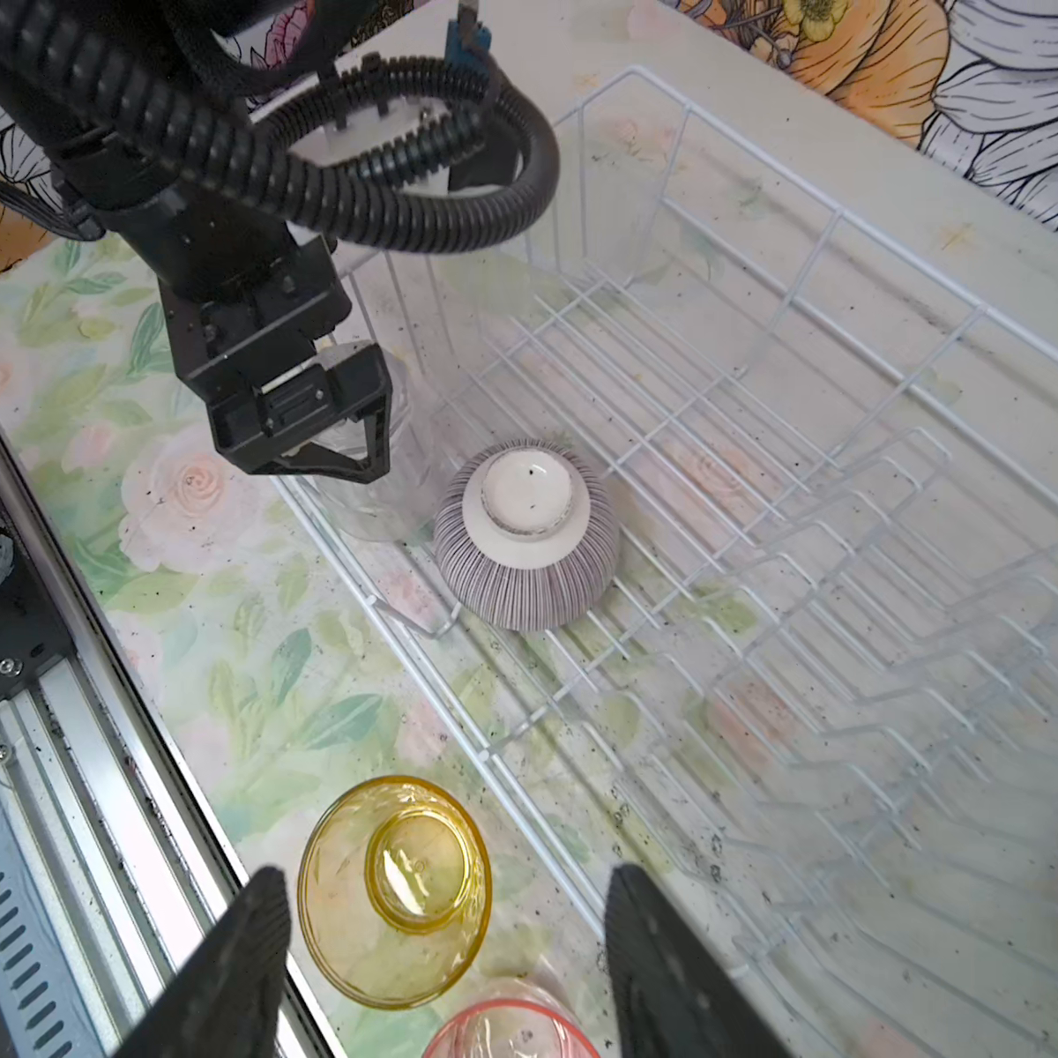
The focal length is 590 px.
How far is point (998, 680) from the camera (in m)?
0.339
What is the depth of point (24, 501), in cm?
44.3
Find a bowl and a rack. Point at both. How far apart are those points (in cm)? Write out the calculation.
Bowl: pixel (525, 526), depth: about 30.7 cm
Rack: pixel (959, 578), depth: about 36.1 cm
Difference across the image: about 27.4 cm
Depth difference = 36.1 - 30.7 = 5.4 cm
Total distance = sqrt(difference across the image^2 + depth difference^2) = sqrt(27.4^2 + 5.4^2) = 27.9 cm
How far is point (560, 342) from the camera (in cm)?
44.6
